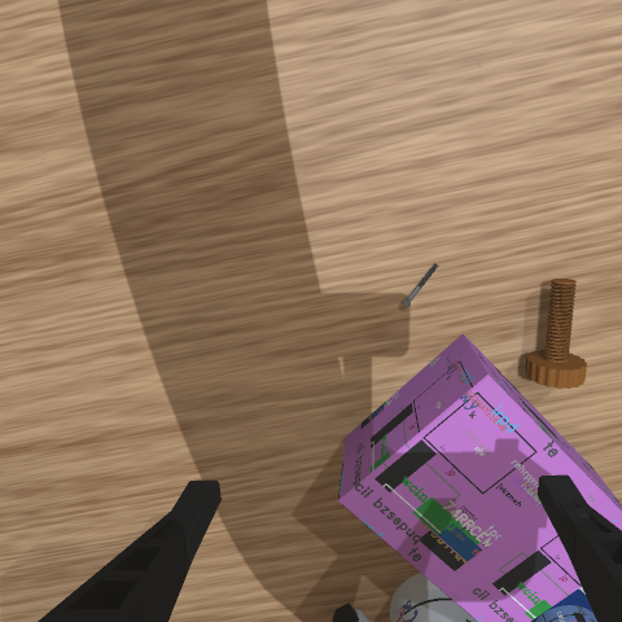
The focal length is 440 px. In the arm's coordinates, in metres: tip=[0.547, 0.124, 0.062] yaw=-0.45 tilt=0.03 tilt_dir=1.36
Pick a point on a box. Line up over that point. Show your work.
Box: at (471, 487)
Where the gripper would land: (377, 365)
Gap right in the image ~ 0.041 m
Gap up in the image ~ -0.037 m
Image right, in the arm's axes = (cos(yaw), sin(yaw)) = (cos(-0.45), sin(-0.45)) = (0.900, -0.435)
Image up, in the arm's axes = (-sin(yaw), cos(yaw)) = (0.435, 0.900)
Move = gap right * image right + gap up * image up = 0.041 * (0.900, -0.435) + (-0.037) * (0.435, 0.900) = (0.021, -0.051) m
Goal = tip + move = (0.547, 0.124) + (0.021, -0.051) = (0.568, 0.073) m
Distance to move = sqrt(0.021**2 + (-0.051)**2) = 0.055 m
Already lined up (within 0.02 m)? 0.055 >= 0.02, so no
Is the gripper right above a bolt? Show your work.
Bolt: at (419, 287)
Where the gripper would land: (377, 365)
Gap right in the image ~ 0.022 m
Gap up in the image ~ 0.045 m
Image right, in the arm's axes = (cos(yaw), sin(yaw)) = (cos(-0.45), sin(-0.45)) = (0.900, -0.435)
Image up, in the arm's axes = (-sin(yaw), cos(yaw)) = (0.435, 0.900)
Move = gap right * image right + gap up * image up = 0.022 * (0.900, -0.435) + 0.045 * (0.435, 0.900) = (0.039, 0.031) m
Goal = tip + move = (0.547, 0.124) + (0.039, 0.031) = (0.586, 0.155) m
Distance to move = sqrt(0.039**2 + 0.031**2) = 0.050 m
Lined up (within 0.02 m)? 0.050 >= 0.02, so no
